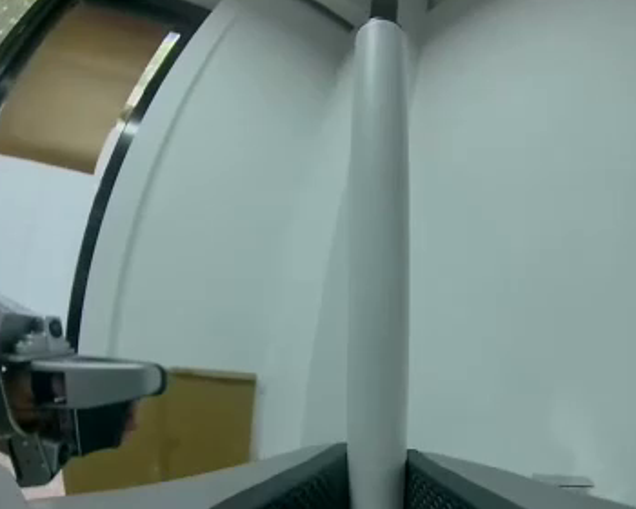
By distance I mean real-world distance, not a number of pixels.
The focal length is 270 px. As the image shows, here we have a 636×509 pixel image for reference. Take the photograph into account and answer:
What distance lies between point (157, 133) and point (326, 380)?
1129 millimetres

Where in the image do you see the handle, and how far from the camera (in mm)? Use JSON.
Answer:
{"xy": [382, 297], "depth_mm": 94}

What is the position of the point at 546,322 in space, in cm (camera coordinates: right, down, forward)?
(45.1, 12.3, 41.6)

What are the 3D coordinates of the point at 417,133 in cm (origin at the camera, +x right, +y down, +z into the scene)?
(36.4, -48.3, 100.4)

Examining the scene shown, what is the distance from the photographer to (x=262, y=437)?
0.87 meters

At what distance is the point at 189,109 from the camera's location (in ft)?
3.71

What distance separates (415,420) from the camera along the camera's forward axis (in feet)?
1.94

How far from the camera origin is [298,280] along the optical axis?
94.0 cm

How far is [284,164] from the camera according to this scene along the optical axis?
1.31 m

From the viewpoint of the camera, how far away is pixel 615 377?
267 mm

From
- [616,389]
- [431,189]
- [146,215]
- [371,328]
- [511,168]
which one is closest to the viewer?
[371,328]

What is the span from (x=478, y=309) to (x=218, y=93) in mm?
1352

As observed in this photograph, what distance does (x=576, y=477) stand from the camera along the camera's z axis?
239 mm

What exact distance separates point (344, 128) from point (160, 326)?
1.01 m

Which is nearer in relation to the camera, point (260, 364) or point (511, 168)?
point (511, 168)

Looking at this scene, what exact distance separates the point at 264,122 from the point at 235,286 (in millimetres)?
761

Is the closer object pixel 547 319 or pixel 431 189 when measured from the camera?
pixel 547 319

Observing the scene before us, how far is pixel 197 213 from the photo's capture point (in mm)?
1109
